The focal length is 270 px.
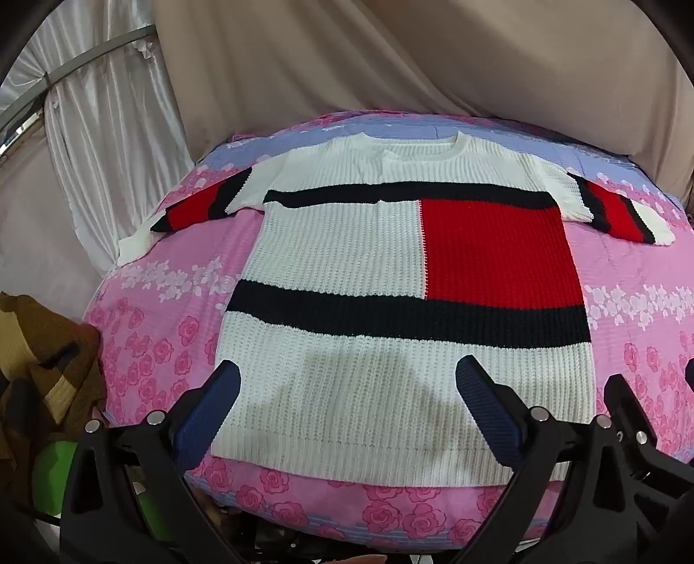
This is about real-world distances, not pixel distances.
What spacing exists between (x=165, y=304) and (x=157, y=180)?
1.293 ft

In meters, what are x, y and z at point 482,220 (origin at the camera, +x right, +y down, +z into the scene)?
(0.185, -0.090, 0.324)

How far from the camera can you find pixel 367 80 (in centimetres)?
51.8

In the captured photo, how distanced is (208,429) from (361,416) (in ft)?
0.55

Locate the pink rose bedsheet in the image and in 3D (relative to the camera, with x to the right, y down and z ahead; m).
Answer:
[182, 260], at (-0.266, -0.041, 0.376)

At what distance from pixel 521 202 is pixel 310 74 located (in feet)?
1.87

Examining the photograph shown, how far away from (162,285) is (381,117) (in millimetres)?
612

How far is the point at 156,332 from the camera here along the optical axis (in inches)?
11.89

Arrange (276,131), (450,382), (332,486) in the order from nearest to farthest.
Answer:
1. (332,486)
2. (450,382)
3. (276,131)

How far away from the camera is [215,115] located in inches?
21.52

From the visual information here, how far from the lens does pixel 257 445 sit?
0.20 metres

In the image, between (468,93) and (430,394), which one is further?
(468,93)

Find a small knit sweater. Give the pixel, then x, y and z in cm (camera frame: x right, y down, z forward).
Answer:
[338, 256], at (-0.9, -3.6, 32.0)

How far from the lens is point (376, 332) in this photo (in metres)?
0.26

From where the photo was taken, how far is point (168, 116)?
1.504 feet

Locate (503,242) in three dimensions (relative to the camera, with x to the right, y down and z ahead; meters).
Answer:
(0.201, -0.057, 0.299)

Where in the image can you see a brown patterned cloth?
(39,360)

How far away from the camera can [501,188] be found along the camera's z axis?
1.159 feet

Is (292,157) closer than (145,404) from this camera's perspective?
No

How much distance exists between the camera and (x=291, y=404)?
0.23 metres
